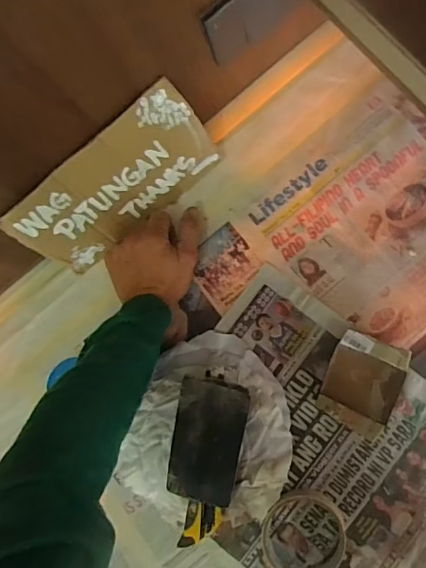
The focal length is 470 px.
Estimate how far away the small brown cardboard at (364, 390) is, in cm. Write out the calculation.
Opposite edges: (382, 342), (348, 425)
Actual size ≈ 9.6 cm
Apparent size = √((382 − 348)² + (425 − 342)²) = 90 px
Distance = focal length × actual size / apparent size = 470 × 9.6 / 90 = 50.1 cm
